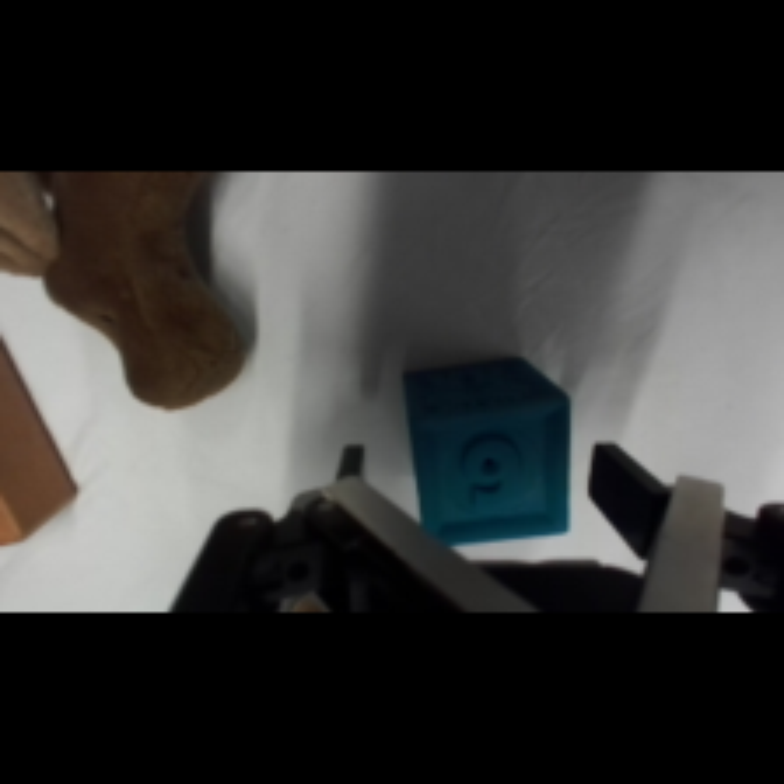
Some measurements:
Relative to the wooden block at pixel 36,484, is steering to the left a move toward or away from it?
toward
If the wooden block at pixel 36,484 and the blue cube at pixel 491,442 were packed into a tray keeping their left-to-right order from the photo, which end would the blue cube at pixel 491,442 go in, left or right?
right
